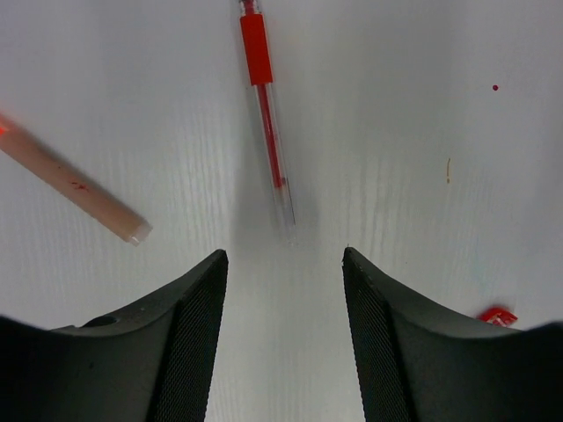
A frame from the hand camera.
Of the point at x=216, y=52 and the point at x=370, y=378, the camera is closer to the point at x=370, y=378.
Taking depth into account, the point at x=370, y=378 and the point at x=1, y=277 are 20.5 centimetres apart.
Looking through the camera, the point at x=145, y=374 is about 6.6 centimetres away.
